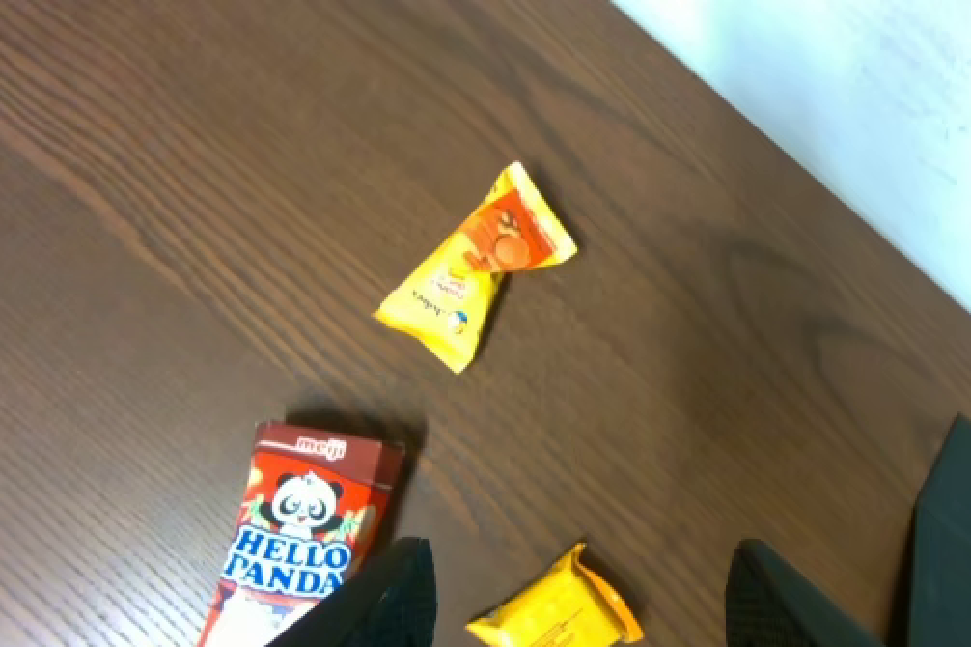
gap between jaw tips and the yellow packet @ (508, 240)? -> about 30.0 cm
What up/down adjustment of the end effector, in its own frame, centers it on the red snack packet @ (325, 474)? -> 12.3 cm down
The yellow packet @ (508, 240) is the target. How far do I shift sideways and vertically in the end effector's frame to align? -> 4.1 cm left, 3.5 cm down
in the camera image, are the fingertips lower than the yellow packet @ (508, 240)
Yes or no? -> yes
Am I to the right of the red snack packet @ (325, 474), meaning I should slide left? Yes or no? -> yes
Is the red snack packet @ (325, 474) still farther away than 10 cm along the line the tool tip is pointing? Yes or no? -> yes
